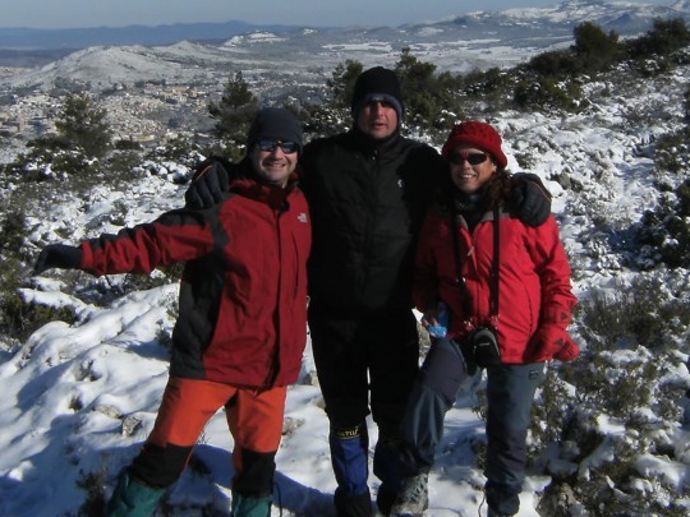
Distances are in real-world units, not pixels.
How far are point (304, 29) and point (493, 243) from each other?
48.6 meters

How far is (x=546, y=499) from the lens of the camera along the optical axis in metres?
3.69

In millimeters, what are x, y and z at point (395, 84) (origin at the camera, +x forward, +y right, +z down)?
(2950, 211, -725)

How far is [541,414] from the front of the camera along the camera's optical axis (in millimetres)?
4236

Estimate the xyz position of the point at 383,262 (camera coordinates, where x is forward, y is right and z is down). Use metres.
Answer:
(2.96, 0.16, 0.01)

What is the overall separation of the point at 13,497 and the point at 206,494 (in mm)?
1255

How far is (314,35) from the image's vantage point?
44.2 m

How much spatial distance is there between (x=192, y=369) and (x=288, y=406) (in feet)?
5.47

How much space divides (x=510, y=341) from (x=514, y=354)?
0.06 m

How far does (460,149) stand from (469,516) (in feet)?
5.72

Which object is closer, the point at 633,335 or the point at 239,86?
the point at 633,335

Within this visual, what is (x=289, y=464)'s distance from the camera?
3938mm

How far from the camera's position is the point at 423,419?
295 centimetres

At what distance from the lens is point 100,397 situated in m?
4.82

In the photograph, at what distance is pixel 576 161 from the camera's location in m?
11.2

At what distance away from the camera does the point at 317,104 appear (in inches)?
594

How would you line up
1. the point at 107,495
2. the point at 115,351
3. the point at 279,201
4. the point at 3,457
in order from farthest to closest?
1. the point at 115,351
2. the point at 3,457
3. the point at 107,495
4. the point at 279,201

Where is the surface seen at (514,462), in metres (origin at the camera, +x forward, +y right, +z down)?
(3.05, 0.69, 0.82)

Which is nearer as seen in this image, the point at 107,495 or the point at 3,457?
the point at 107,495

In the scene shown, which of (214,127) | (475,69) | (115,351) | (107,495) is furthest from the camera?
(475,69)

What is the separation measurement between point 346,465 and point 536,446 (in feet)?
4.29

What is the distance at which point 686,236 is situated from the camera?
8200 millimetres

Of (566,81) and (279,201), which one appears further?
(566,81)
